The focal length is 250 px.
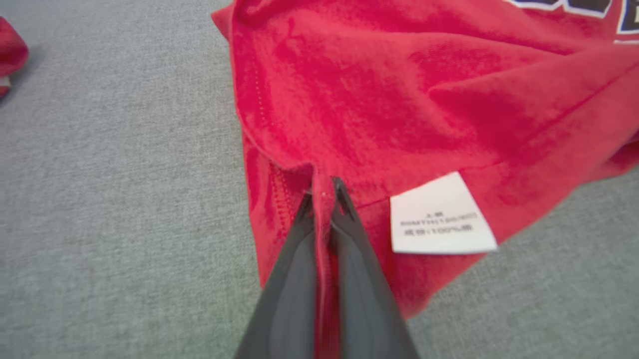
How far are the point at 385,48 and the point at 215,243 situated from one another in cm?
10.6

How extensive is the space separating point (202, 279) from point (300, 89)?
0.087m

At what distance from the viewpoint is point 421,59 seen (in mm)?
103

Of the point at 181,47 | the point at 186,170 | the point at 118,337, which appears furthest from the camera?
the point at 181,47

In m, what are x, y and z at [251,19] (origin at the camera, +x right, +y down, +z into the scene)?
(-0.032, -0.072, 0.114)

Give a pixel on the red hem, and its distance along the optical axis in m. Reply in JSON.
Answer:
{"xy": [280, 150], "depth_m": 0.103}

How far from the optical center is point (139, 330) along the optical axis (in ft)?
0.268

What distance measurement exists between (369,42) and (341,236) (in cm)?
8.3

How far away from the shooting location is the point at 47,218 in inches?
3.87

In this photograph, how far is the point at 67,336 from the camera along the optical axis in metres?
0.080

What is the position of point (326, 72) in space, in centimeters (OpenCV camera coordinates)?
(0.4, -4.4, 10.9)

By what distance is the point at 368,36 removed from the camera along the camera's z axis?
10.7 centimetres

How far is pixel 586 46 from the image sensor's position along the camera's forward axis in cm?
11.3

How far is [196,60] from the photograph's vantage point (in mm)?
139

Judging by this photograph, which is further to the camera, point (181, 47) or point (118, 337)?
point (181, 47)

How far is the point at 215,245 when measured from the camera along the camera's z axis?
93mm

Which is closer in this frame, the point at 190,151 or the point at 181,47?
the point at 190,151

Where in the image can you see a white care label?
[442,215]

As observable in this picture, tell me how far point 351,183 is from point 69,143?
0.138m
